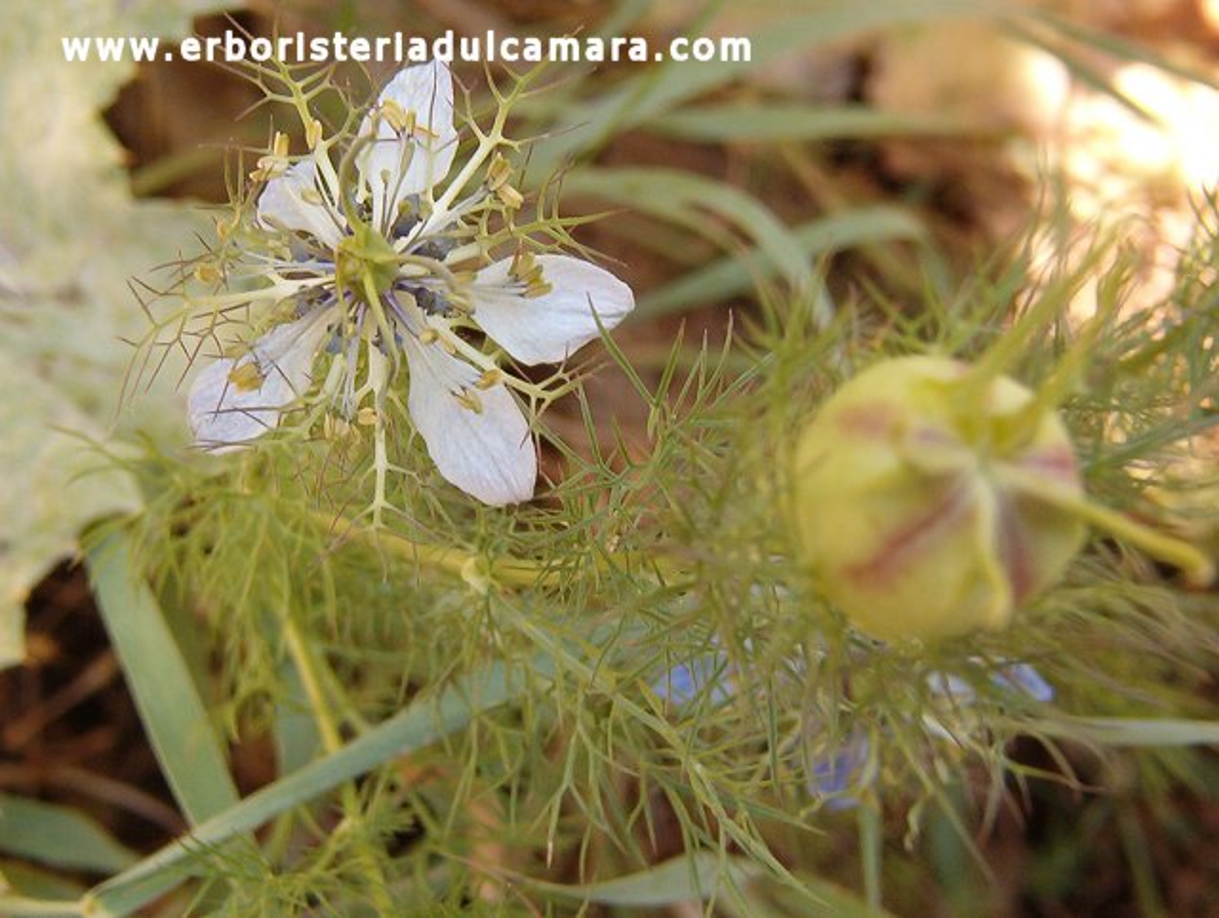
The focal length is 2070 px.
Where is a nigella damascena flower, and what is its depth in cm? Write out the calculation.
Position in the image: (406, 294)
Edge pixels: (364, 119), (467, 492)
Size in the image = sqrt((467 - 364)**2 + (492 - 119)**2) = 387 px
Actual size ~ 3.4 cm
Depth = focal length * actual size / size in the image = 2070 * 3.4 / 387 = 18.2 cm
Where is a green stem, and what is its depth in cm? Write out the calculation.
Position in the image: (871, 854)
Edge pixels: (867, 804), (875, 911)
Size in the image = sqrt((875 - 867)**2 + (911 - 804)**2) = 107 px
Actual size ~ 1.2 cm
Depth = focal length * actual size / size in the image = 2070 * 1.2 / 107 = 23.2 cm
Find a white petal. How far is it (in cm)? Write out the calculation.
Position in the image: (469, 431)
Edge pixels: (406, 336), (524, 499)
Size in the image = sqrt((524 - 406)**2 + (499 - 336)**2) = 201 px
Actual size ~ 1.8 cm
Depth = focal length * actual size / size in the image = 2070 * 1.8 / 201 = 18.5 cm
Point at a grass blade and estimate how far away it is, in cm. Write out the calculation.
Position in the image: (160, 682)
Edge pixels: (103, 541), (214, 812)
Size in the image = sqrt((214 - 103)**2 + (812 - 541)**2) = 293 px
Actual size ~ 3.2 cm
Depth = focal length * actual size / size in the image = 2070 * 3.2 / 293 = 22.6 cm
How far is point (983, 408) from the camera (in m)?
0.143
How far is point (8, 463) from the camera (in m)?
0.244
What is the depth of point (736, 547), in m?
0.166
